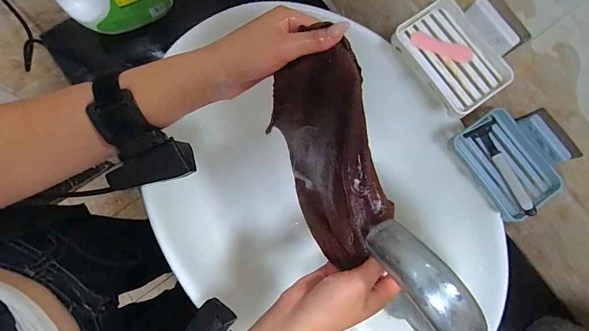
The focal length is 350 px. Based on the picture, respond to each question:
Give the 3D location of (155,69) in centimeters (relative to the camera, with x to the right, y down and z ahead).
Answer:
(-10.9, -7.5, 27.6)

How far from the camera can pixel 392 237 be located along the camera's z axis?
11.43 inches

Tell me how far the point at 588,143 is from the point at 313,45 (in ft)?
1.062

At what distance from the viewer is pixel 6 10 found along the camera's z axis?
57.1cm

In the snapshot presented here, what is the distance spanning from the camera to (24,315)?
316 mm

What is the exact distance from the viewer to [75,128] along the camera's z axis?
0.275 m

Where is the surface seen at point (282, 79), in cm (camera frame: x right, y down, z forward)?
(-1.1, -8.0, 32.4)

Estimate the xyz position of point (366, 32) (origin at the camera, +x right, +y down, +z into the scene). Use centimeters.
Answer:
(10.4, -19.4, 51.2)

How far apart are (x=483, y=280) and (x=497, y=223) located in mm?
77

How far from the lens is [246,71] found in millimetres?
287

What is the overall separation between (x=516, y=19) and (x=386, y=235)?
0.274 metres

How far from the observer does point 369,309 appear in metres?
0.311

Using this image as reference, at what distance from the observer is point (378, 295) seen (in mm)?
317

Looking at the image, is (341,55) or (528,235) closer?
(341,55)

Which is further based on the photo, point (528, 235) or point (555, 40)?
point (528, 235)

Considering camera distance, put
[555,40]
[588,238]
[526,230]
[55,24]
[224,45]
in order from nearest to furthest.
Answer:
[224,45] < [555,40] < [588,238] < [526,230] < [55,24]

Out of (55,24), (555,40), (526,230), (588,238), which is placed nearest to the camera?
(555,40)

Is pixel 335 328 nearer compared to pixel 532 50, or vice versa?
pixel 335 328

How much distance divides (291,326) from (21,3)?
0.660m

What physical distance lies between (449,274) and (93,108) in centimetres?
30.5

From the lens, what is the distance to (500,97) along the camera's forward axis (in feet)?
1.449

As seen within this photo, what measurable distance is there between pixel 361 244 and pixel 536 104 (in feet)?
0.885

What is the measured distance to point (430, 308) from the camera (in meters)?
0.279
